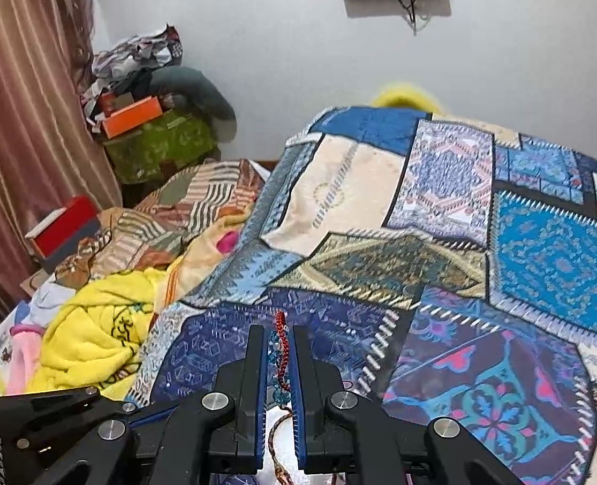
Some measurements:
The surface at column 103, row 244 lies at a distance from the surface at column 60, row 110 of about 1.1 meters.
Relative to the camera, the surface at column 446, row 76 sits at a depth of 1.1 meters.
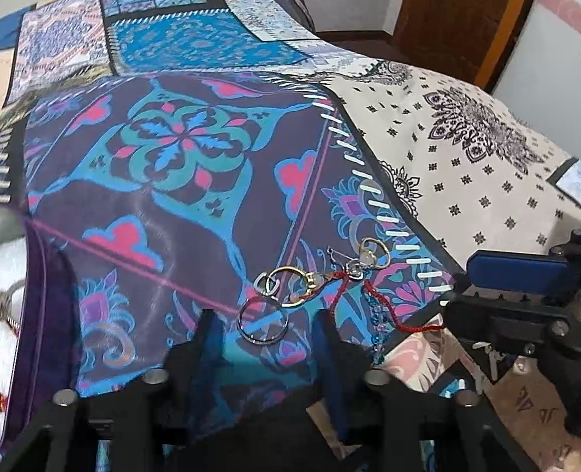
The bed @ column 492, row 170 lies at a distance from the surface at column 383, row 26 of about 2.2 meters.
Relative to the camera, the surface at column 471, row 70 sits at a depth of 1.3 meters.
